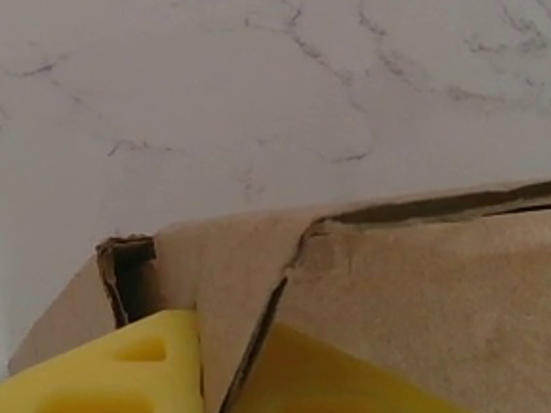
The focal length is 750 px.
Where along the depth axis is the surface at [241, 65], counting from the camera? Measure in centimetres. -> 29.7 cm
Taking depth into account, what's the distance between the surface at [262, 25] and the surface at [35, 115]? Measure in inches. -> 4.0 in
